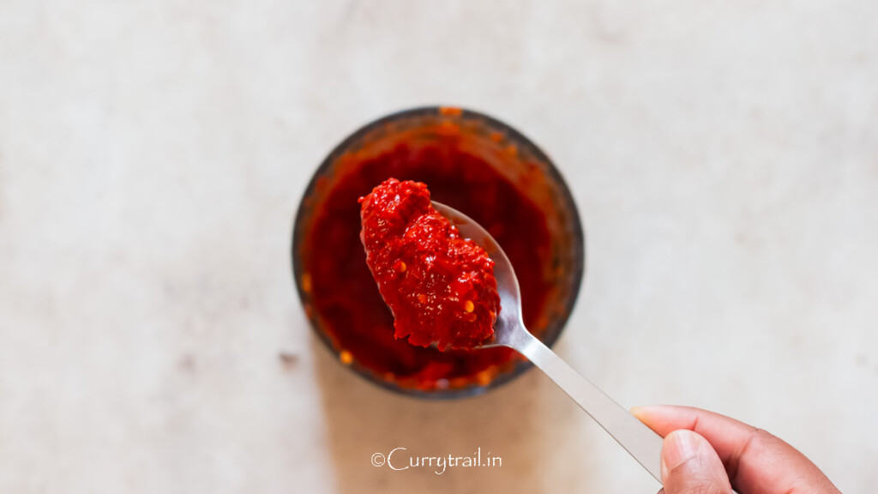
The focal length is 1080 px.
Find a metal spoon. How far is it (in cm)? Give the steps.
Pixel: (551, 362)
Endpoints: (433, 201), (659, 481)
Size in pixels = √((659 − 433)² + (481 − 201)²) = 360 px
Real size ≈ 10.3 cm
Depth = focal length × real size / size in pixels = 1080 × 10.3 / 360 = 30.9 cm
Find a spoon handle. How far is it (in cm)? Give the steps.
Pixel: (597, 405)
Endpoints: (521, 331), (660, 461)
Size in pixels = √((660 − 521)² + (461 − 331)²) = 190 px
Real size ≈ 5.3 cm
Depth = focal length × real size / size in pixels = 1080 × 5.3 / 190 = 30.1 cm
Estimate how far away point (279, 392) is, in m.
0.37
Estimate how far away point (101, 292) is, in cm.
37.5
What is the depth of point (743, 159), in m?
0.38
